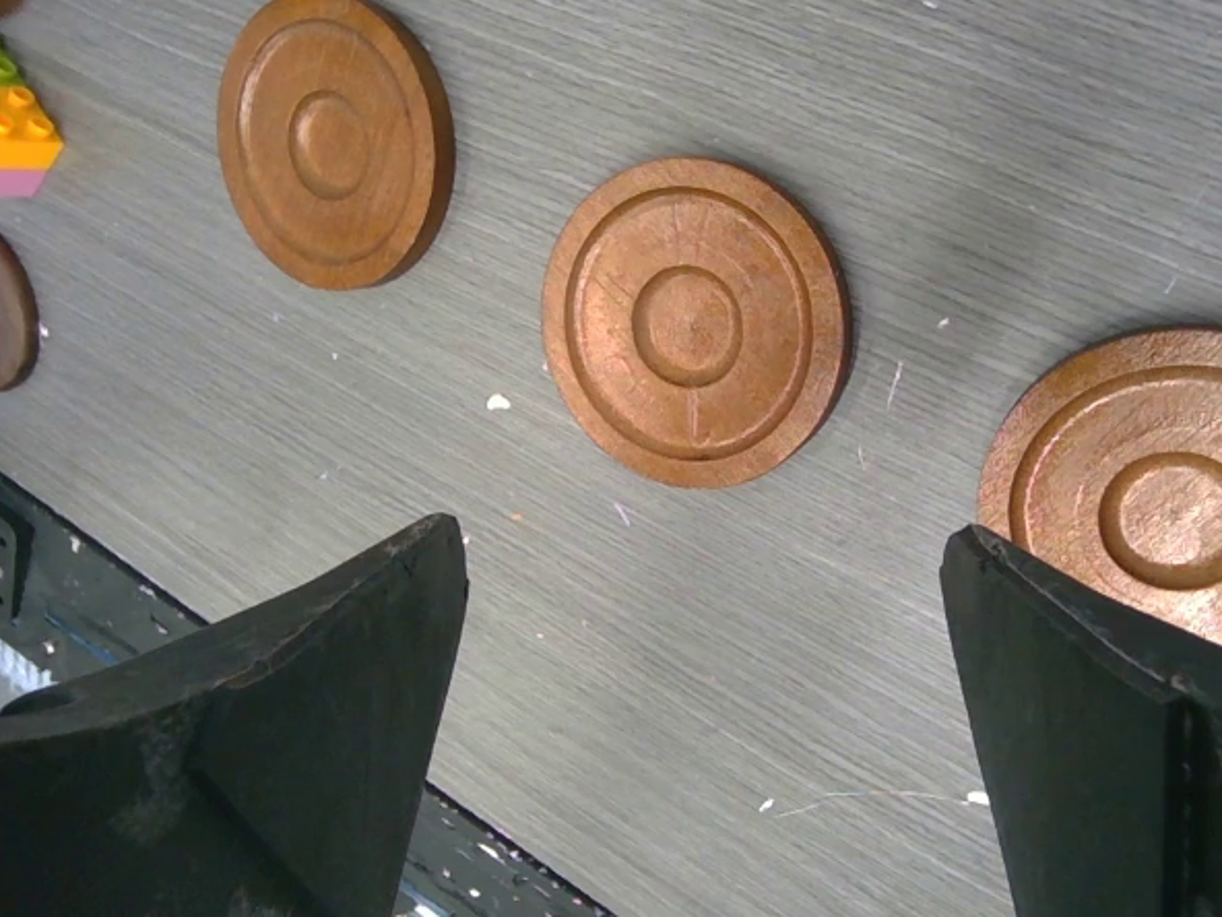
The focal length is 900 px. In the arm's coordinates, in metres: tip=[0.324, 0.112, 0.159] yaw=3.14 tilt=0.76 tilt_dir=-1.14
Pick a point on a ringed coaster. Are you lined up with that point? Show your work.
Ringed coaster: pixel (1196, 478)
Where the gripper would land if lowered straight down: (884, 401)
Error right in the image ≈ 0.090 m
Error up in the image ≈ -0.015 m
Image right, in the arm's axes = (cos(yaw), sin(yaw)) = (cos(3.14), sin(3.14)) = (-1.000, 0.002)
Image up, in the arm's axes = (-sin(yaw), cos(yaw)) = (-0.002, -1.000)
Move = error right · image right + error up · image up = 0.090 · (-1.000, 0.002) + (-0.015) · (-0.002, -1.000) = (-0.090, 0.015) m
Target = tip + move = (0.324, 0.112) + (-0.090, 0.015) = (0.234, 0.127) m
Distance to move = √((-0.090)² + 0.015²) = 0.091 m
Lined up (within 0.02 m)? 0.091 ≥ 0.02, so no
